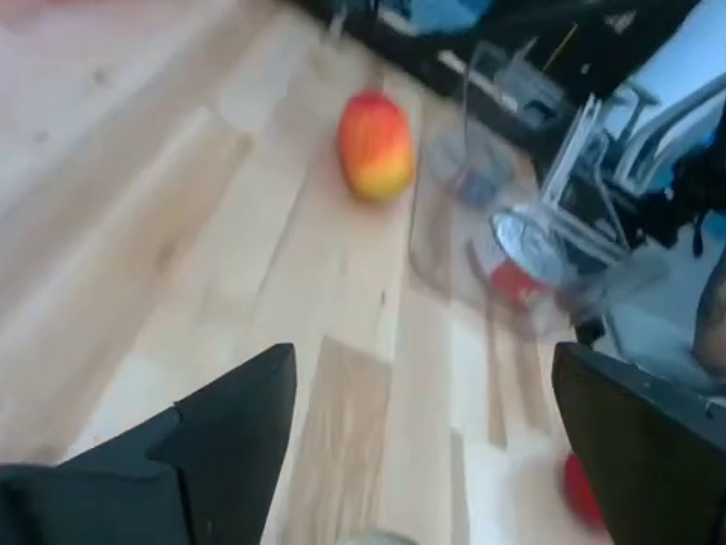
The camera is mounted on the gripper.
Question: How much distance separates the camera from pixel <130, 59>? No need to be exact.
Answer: 35 cm

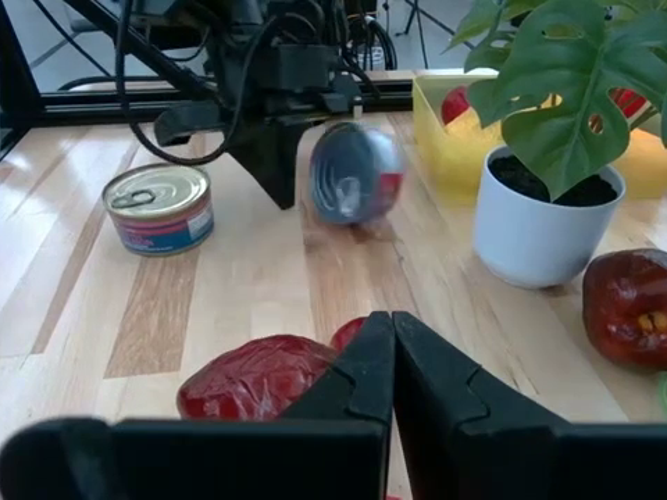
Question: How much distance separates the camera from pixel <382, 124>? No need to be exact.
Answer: 59 cm

